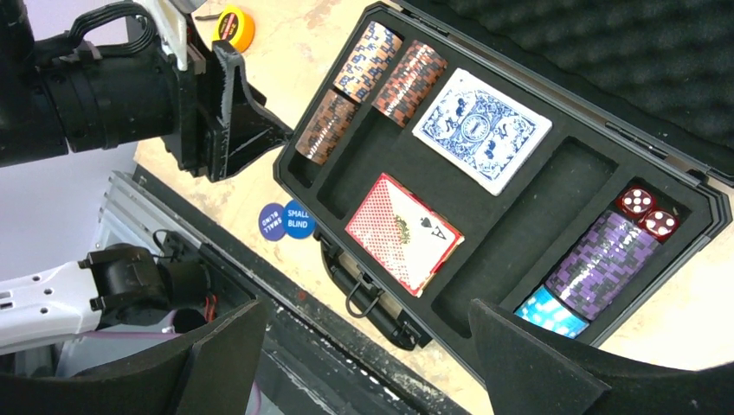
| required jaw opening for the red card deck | 0.064 meters. |
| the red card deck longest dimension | 0.090 meters. |
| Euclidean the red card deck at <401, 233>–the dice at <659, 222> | 0.184 meters. |
